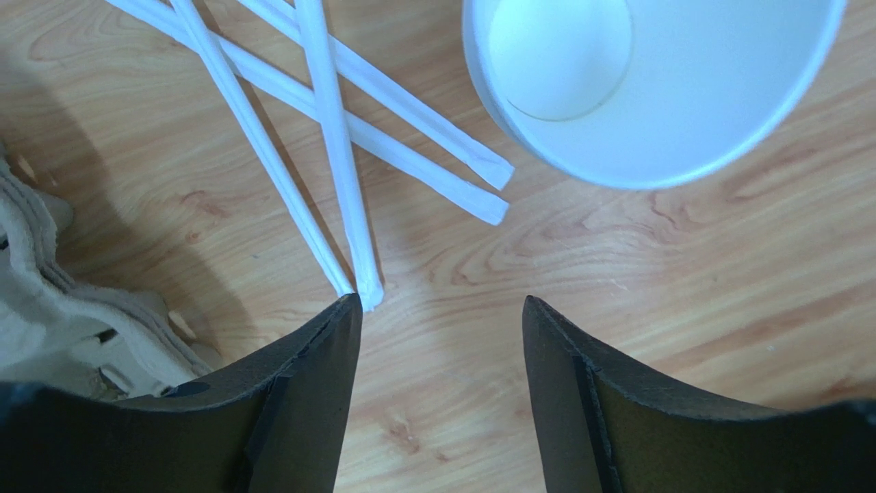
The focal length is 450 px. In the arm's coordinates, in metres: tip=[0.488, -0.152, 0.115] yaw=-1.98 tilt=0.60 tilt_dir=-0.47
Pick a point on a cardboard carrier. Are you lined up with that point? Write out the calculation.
Cardboard carrier: pixel (61, 308)
Spot straight below the gripper: (437, 237)
Error right in the picture ~ -0.162 m
Error up in the picture ~ -0.018 m
Picture right, in the arm's axes = (cos(yaw), sin(yaw)) = (cos(-1.98), sin(-1.98)) = (-0.398, -0.917)
Picture up, in the arm's axes = (-sin(yaw), cos(yaw)) = (0.917, -0.398)
Move = error right * picture right + error up * picture up = -0.162 * (-0.398, -0.917) + (-0.018) * (0.917, -0.398) = (0.048, 0.156) m
Goal = tip + move = (0.488, -0.152) + (0.048, 0.156) = (0.536, 0.004) m
Length of the move = sqrt(0.048**2 + 0.156**2) = 0.163 m
Lined up (within 0.02 m)? 0.163 >= 0.02, so no
